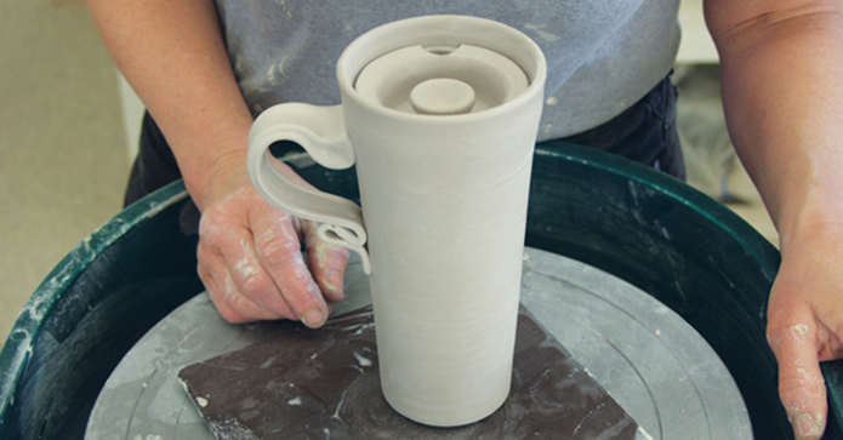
Q1. What distance is the mug handle from the camera at (inches)? Tell me briefly.
A1. 21.3 inches, roughly.

Q2. From end to end, how long is the cylindrical clay form @ (x=426, y=198) (inches)? Tell me briefly.
A2. About 7.9 inches, I think.

Q3. what length is the mug rim
Answer in inches. Answer in a sentence.
A3. I'd put the mug rim at 4.0 inches.

Q4. Estimate the camera's range to the mug rim. Answer in inches. Tell me briefly.
A4. 22.1 inches or so.

Q5. What length does the clay lid have (inches)? Answer in a sentence.
A5. I make the clay lid about 3.3 inches.

Q6. What would the mug handle measure tip to tip (inches)? Answer in a sentence.
A6. That's around 3.7 inches.

Q7. How wide do my fingers need to spread to hold the mug handle (inches)? Tell me briefly.
A7. Around 2.0 inches across.

